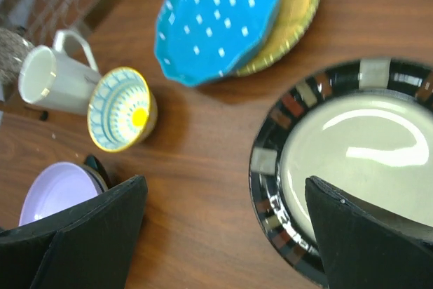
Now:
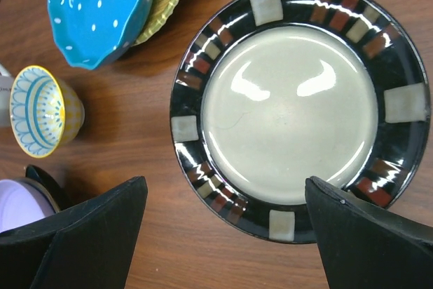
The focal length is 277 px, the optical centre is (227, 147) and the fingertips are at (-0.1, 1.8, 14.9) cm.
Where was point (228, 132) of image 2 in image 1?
[305, 174]
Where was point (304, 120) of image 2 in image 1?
[385, 183]
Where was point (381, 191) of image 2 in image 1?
out of view
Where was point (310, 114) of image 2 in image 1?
[393, 180]
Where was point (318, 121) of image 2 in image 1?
[399, 187]
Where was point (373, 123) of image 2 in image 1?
out of view
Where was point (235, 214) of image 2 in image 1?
[296, 255]
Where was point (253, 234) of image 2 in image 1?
[311, 279]
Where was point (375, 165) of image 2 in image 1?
out of view
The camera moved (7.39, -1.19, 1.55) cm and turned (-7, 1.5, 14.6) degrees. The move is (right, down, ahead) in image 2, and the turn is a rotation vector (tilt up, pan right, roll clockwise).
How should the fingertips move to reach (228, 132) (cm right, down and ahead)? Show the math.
In image 1: (305, 174)
Lens distortion: small
With the camera's turn undone = (305, 174) rotated by (7, -1.5, -14.6) degrees = (297, 121)
Shift in x = 297 - 228 = 69 px
Pixels from centre = 297 - 227 = 70 px
Depth = (focal length · move right - pixels from centre · move ahead) / shift = (277 · 7.39 - 70 · 1.55) / 69 = (2047.03 - 108.5) / 69 = 1938.53 / 69 = 28.1 cm
Right of the camera = (x - centre x) · depth / focal length = (228 - 227) · 28.1 / 277 = 0.1 cm
Down from the camera = (y - centre y) · depth / focal length = (132 - 147) · 28.1 / 277 = -1.5 cm
Offset = (right, down, depth) - fingertips = (0.1, -1.5, 28.1) - (-0.1, 1.8, 14.9) = (0.2, -3.3, 13.2) cm
Between the fingers? no
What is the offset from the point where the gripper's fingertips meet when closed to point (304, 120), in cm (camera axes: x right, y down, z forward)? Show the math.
In image 1: (385, 183)
Lens distortion: small
With the camera's turn undone = (385, 183) rotated by (7, -1.5, -14.6) degrees = (375, 110)
Shift in x = 375 - 304 = 71 px
Pixels from centre = 375 - 227 = 148 px
Depth = (focal length · move right - pixels from centre · move ahead) / shift = (277 · 7.39 - 148 · 1.55) / 71 = (2047.03 - 229.4) / 71 = 1817.63 / 71 = 25.6 cm
Right of the camera = (x - centre x) · depth / focal length = (304 - 227) · 25.6 / 277 = 7.1 cm
Down from the camera = (y - centre y) · depth / focal length = (120 - 147) · 25.6 / 277 = -2.5 cm
Offset = (right, down, depth) - fingertips = (7.1, -2.5, 25.6) - (-0.1, 1.8, 14.9) = (7.2, -4.3, 10.7) cm
Between the fingers? no
